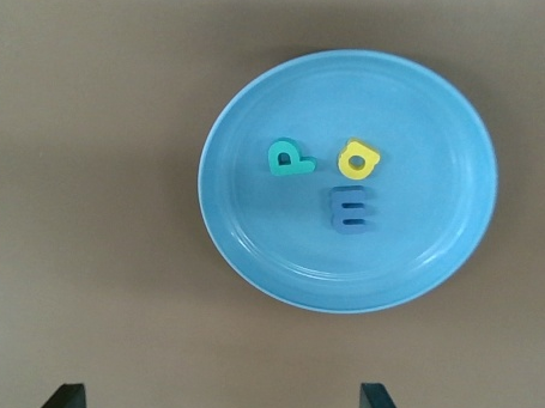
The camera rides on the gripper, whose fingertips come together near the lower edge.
Question: sideways move needed to align with the blue plate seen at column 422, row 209 in cm? Format: JSON Use signs: + is right.
Answer: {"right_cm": 13.0}

Question: How far in the gripper's pointing direction does the blue plate lie beyond the fingertips in cm? Format: JSON
Answer: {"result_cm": 17.3}

Question: In the picture from the camera on the wrist, what's the up/down difference between the blue plate and the gripper's direction line in cm? Format: JSON Positive means up.
Answer: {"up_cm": 5.3}

